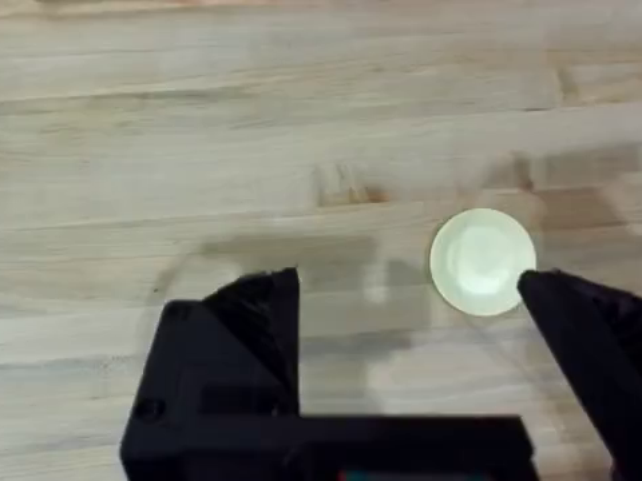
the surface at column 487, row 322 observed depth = 20.9 inches
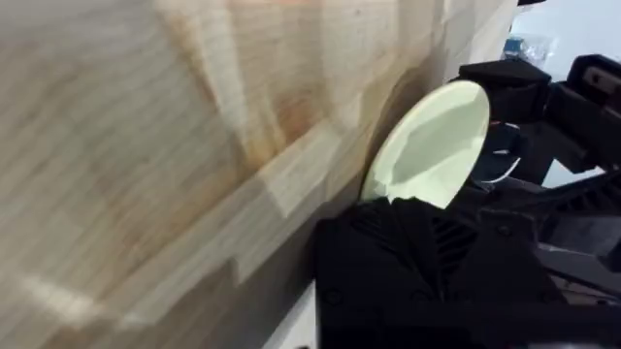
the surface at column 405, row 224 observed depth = 6.6 inches
